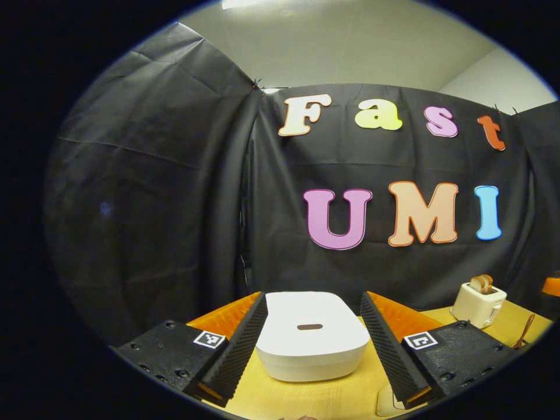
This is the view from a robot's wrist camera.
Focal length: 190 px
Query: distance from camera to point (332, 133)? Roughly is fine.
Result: 783 millimetres.
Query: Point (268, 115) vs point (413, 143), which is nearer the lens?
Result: Point (413, 143).
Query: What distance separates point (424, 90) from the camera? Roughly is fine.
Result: 580 millimetres.
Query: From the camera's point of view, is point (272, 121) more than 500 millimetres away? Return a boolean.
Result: True
